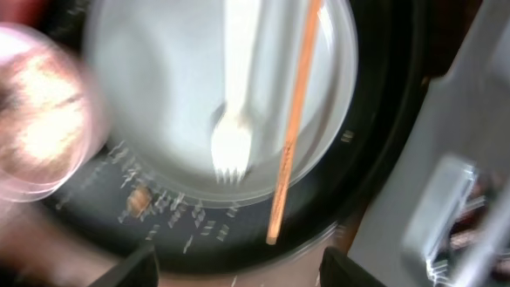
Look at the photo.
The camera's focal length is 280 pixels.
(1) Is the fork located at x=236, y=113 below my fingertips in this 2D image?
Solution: No.
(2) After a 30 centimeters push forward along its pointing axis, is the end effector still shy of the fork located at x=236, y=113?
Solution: No.
